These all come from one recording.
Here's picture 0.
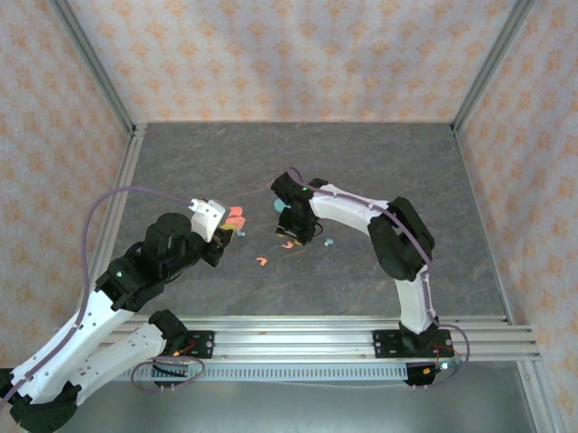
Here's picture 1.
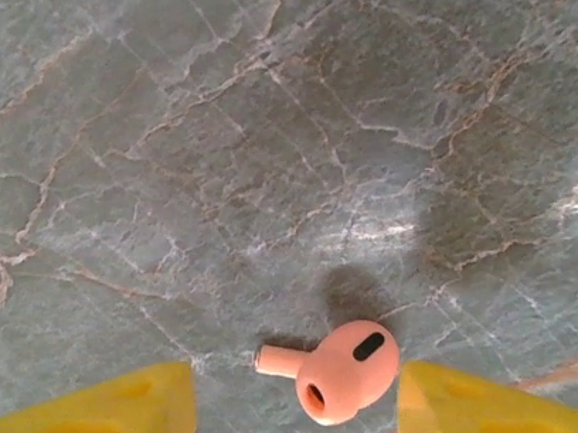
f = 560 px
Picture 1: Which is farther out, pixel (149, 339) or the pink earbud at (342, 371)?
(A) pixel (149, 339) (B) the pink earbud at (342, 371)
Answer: (A) pixel (149, 339)
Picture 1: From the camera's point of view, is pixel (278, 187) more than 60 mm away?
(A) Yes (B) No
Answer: (A) Yes
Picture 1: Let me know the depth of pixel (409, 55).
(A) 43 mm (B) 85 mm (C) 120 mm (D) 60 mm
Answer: (B) 85 mm
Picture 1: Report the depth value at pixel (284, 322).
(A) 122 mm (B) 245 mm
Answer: (A) 122 mm
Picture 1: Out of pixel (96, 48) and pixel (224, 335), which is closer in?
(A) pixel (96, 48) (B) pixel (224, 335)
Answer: (A) pixel (96, 48)
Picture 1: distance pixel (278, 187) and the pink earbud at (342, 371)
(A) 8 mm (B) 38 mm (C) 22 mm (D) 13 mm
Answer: (B) 38 mm
